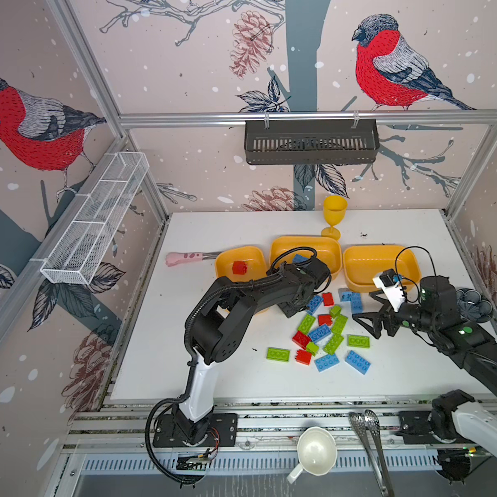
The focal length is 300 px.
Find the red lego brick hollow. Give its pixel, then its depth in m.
(302, 340), 0.884 m
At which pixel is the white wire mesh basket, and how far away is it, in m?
(107, 201), 0.850 m
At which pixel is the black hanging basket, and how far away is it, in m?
(301, 141), 1.100 m
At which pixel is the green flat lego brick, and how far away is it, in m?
(283, 355), 0.863 m
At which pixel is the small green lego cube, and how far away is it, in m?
(312, 348), 0.866 m
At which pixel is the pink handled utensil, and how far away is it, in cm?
(172, 258), 106.9 cm
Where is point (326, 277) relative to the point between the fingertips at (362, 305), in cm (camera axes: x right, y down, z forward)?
-8.8, -6.7, 4.1
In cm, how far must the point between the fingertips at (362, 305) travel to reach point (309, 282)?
16.6
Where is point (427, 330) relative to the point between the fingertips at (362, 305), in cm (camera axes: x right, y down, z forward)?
11.1, 2.7, -12.9
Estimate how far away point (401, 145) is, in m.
1.070
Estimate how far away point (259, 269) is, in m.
1.059
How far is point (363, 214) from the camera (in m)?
1.242
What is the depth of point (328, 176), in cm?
118.2
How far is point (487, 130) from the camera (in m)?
1.010
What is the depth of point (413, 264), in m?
1.017
